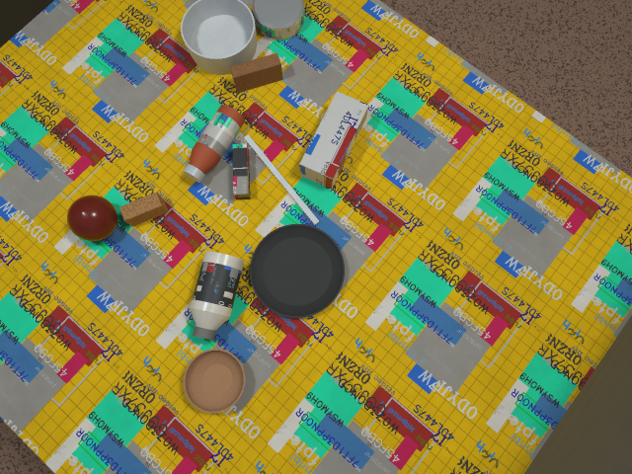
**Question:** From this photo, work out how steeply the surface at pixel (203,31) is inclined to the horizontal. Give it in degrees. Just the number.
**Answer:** 0

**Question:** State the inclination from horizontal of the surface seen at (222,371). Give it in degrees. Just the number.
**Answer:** 1

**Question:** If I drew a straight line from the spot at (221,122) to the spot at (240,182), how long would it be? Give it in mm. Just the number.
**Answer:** 94

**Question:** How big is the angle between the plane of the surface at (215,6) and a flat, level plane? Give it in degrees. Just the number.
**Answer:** 87

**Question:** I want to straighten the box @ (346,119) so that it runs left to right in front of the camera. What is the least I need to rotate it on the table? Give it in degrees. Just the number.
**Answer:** 65

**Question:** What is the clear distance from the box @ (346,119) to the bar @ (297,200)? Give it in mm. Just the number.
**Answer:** 23

